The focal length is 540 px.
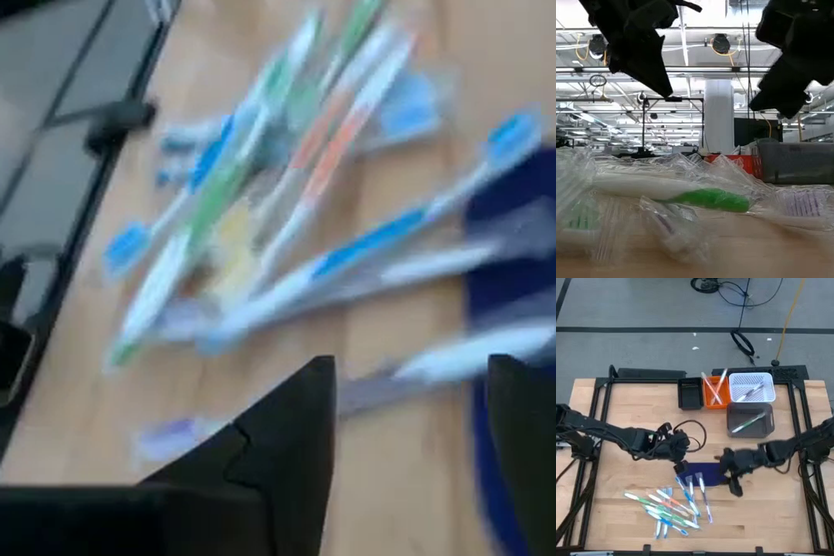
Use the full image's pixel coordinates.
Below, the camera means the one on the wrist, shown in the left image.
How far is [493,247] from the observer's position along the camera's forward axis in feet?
0.689

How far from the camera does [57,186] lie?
0.413 m

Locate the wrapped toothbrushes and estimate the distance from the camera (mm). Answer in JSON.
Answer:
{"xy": [323, 183], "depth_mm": 259}

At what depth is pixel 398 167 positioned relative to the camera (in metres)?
0.265

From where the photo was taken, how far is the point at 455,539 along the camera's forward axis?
17.1 cm

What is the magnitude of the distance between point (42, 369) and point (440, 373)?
0.726ft

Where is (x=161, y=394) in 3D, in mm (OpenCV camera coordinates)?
(-54, 55, 263)

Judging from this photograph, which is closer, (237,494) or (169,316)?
(237,494)

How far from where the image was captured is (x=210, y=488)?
0.058 meters

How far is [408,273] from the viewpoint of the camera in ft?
0.726

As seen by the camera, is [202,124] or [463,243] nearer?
[463,243]

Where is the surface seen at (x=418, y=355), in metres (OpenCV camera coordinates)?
(0.055, 0.030, 0.205)

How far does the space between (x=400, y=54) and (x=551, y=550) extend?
0.262 metres

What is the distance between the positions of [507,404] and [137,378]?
218 millimetres

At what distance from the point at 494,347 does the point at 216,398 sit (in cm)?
12.4

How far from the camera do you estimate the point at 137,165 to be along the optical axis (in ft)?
1.225

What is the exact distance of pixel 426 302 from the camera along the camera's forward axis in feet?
0.722
